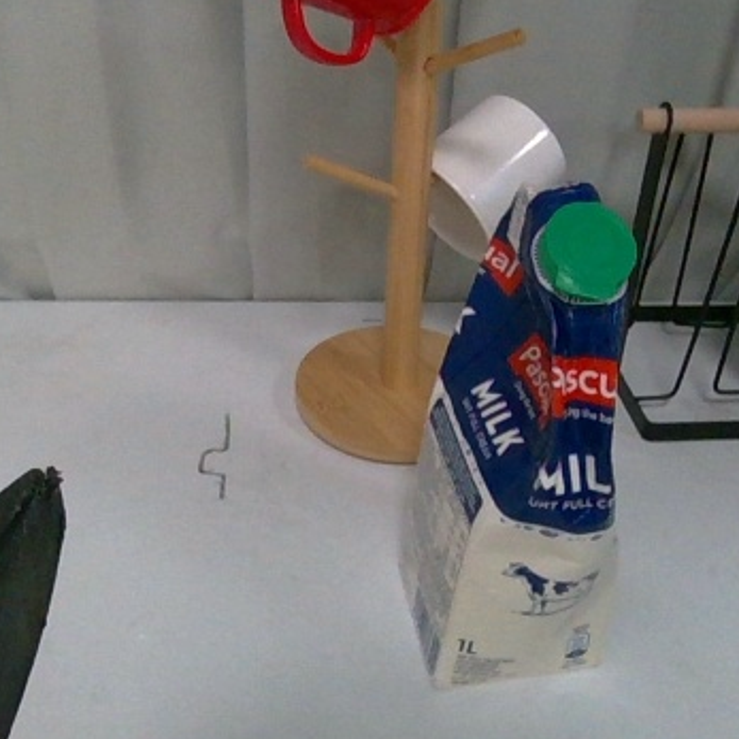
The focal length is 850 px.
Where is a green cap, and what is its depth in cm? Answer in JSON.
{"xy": [584, 248], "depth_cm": 26.4}
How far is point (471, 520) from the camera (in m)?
0.306
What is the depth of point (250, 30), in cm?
47.4
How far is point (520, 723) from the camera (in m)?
0.342
